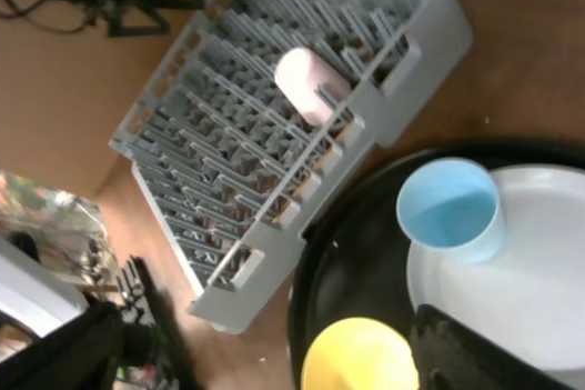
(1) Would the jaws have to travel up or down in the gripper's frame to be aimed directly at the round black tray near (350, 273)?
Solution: Move down.
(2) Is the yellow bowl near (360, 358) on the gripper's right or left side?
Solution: Right, judging by the image.
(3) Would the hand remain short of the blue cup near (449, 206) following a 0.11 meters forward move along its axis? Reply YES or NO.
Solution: YES.
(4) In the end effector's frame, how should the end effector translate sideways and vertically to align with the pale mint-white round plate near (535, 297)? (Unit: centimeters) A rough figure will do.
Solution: You'd move 23 centimeters right and 13 centimeters down.
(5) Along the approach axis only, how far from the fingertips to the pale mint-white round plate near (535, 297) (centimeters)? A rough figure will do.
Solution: Roughly 16 centimeters.
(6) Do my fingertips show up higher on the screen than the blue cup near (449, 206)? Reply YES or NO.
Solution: NO.
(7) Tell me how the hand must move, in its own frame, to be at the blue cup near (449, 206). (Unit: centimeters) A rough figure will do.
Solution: Go 17 centimeters right, 8 centimeters down and 23 centimeters forward.
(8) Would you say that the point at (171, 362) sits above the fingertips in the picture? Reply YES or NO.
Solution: NO.
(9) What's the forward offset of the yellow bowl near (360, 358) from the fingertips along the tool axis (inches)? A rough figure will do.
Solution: About 7 inches.
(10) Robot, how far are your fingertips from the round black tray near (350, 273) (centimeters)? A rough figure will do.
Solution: roughly 34 centimeters
